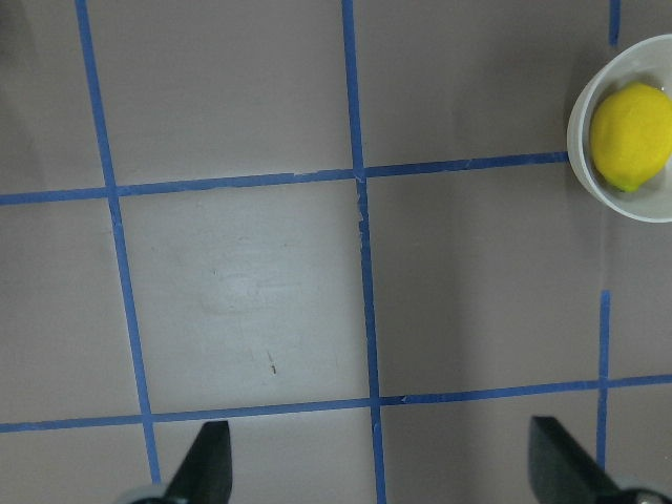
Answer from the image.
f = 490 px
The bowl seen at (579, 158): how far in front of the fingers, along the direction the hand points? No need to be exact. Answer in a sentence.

Only counting the approach direction, the bowl seen at (579, 158) is forward of the fingertip plane by 26 cm.

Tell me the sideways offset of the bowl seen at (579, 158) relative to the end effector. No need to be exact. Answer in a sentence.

Seen from the wrist camera, the bowl seen at (579, 158) is offset from the fingertips by 19 cm right.

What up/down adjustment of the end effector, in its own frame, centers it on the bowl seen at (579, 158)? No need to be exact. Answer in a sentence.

On the wrist cam picture, the bowl seen at (579, 158) is away from where the fingers aim, vertically, by 11 cm up.

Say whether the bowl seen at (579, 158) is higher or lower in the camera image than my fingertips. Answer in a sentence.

In the camera image, the bowl seen at (579, 158) appears higher than the fingertips.

